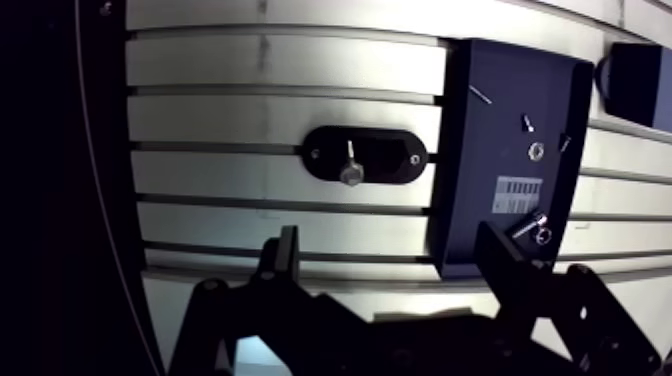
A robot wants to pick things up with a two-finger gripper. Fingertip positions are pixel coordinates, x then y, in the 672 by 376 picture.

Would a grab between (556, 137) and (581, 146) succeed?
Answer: Yes

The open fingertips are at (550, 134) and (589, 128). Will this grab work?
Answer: Yes

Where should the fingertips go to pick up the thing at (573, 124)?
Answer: [[541, 177], [591, 140]]

